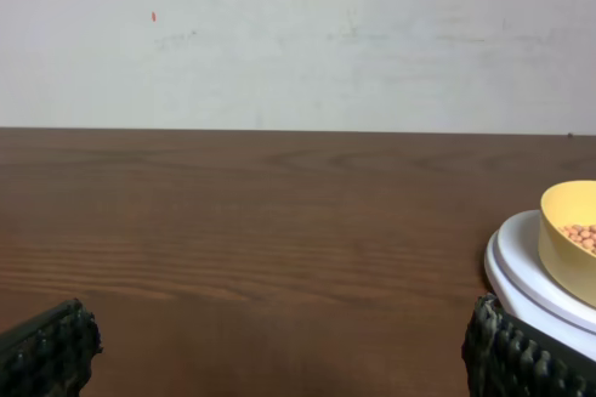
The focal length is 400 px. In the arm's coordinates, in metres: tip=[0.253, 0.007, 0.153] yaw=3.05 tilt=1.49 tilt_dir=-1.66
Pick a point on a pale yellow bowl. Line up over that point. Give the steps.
Pale yellow bowl: at (580, 202)
Where the gripper would land: below the image
Gap right in the image ≈ 0.239 m
Gap up in the image ≈ 0.204 m
Image right, in the arm's axes = (cos(yaw), sin(yaw)) = (cos(3.05), sin(3.05)) = (-0.996, 0.091)
Image up, in the arm's axes = (-sin(yaw), cos(yaw)) = (-0.091, -0.996)
Move = gap right * image right + gap up * image up = 0.239 * (-0.996, 0.091) + 0.204 * (-0.091, -0.996) = (-0.257, -0.181) m
New position = tip + move = (0.253, 0.007) + (-0.257, -0.181) = (-0.004, -0.174) m
Length of the move = sqrt((-0.257)^2 + (-0.181)^2) = 0.314 m
Lined up before moving (within 0.02 m)? 0.314 >= 0.02, so no
